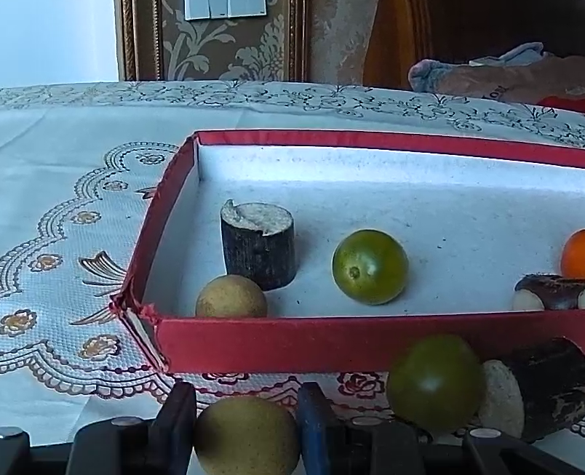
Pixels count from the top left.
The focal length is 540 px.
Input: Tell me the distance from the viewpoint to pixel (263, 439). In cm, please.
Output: 13.0
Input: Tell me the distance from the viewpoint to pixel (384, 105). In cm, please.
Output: 57.9
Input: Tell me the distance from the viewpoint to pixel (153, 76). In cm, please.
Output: 89.2
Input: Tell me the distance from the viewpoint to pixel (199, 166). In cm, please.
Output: 35.1
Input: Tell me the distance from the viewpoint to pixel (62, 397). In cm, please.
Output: 18.3
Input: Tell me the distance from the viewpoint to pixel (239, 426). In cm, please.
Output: 13.0
